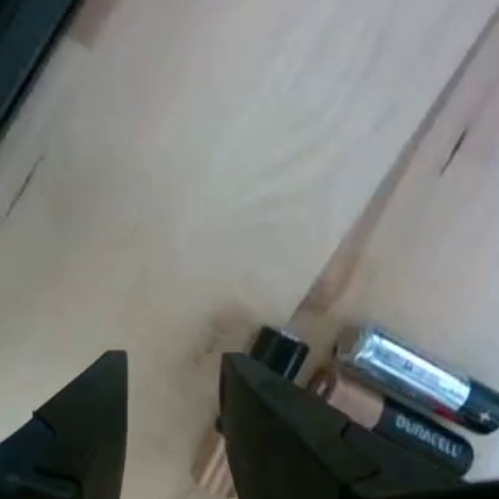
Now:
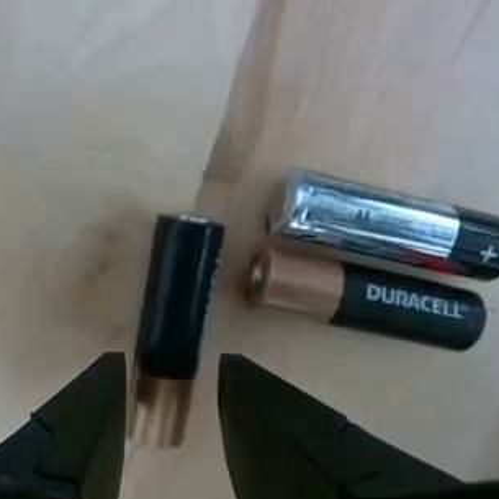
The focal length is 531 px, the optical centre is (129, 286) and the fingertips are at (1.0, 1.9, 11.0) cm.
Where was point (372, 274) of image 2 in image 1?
[402, 408]
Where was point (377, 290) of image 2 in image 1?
[403, 421]
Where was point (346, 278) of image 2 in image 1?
[384, 407]
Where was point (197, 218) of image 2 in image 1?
[292, 336]
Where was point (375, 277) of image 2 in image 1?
[404, 411]
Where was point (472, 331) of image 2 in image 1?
[461, 468]
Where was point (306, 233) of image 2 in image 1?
[364, 367]
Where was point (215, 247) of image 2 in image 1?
[300, 360]
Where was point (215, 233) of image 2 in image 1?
[302, 350]
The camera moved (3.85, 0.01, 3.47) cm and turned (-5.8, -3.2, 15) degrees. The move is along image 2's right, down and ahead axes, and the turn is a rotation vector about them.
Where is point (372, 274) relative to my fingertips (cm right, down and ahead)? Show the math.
Same point in image 1: (402, 408)
Lens distortion: small
Without the rotation = (402, 408) rotated by (5.8, 3.2, -15) degrees = (453, 276)
Parallax in x = 453 - 372 = 81 px
Pixels from centre = 453 - 129 = 324 px
Depth = (focal length · move right - pixels from centre · move ahead) / parallax = (531 · 3.85 - 324 · 3.47) / 81 = (2044.35 - 1124.28) / 81 = 920.07 / 81 = 11.4 cm
Right of the camera = (x - centre x) · depth / focal length = (372 - 129) · 11.4 / 531 = 5.2 cm
Down from the camera = (y - centre y) · depth / focal length = (274 - 286) · 11.4 / 531 = -0.3 cm
Offset = (right, down, depth) - fingertips = (5.2, -0.3, 11.4) - (1.0, 1.9, 11.0) = (4.2, -2.2, 0.4) cm
Would the fingertips close on that exact spot? no
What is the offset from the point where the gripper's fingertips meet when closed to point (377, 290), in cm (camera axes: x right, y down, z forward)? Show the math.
Same point in image 1: (403, 421)
Lens distortion: small
Without the rotation = (403, 421) rotated by (5.8, 3.2, -15) degrees = (457, 289)
Parallax in x = 457 - 377 = 80 px
Pixels from centre = 457 - 129 = 328 px
Depth = (focal length · move right - pixels from centre · move ahead) / parallax = (531 · 3.85 - 328 · 3.47) / 80 = (2044.35 - 1138.16) / 80 = 906.19 / 80 = 11.3 cm
Right of the camera = (x - centre x) · depth / focal length = (377 - 129) · 11.3 / 531 = 5.3 cm
Down from the camera = (y - centre y) · depth / focal length = (290 - 286) · 11.3 / 531 = 0.1 cm
Offset = (right, down, depth) - fingertips = (5.3, 0.1, 11.3) - (1.0, 1.9, 11.0) = (4.3, -1.8, 0.3) cm
Would the fingertips close on that exact spot? maybe
